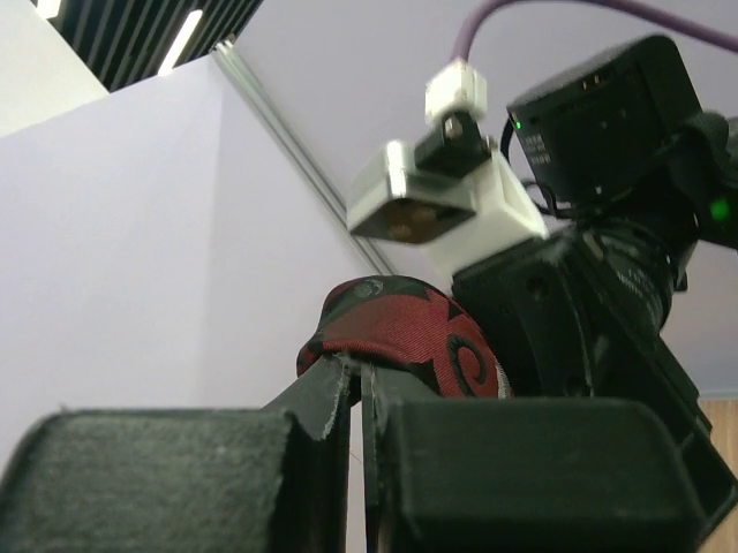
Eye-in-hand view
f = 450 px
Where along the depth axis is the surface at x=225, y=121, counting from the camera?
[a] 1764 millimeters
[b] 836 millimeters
[b]
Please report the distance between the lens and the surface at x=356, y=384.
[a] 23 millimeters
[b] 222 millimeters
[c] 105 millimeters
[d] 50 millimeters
[c]
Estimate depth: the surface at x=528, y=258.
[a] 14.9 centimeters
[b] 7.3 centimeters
[a]
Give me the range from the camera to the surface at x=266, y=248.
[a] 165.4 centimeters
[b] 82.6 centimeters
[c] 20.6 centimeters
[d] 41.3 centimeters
[b]
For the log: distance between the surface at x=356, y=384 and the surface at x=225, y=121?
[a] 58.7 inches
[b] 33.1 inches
[b]
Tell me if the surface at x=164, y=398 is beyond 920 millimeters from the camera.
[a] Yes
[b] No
[b]
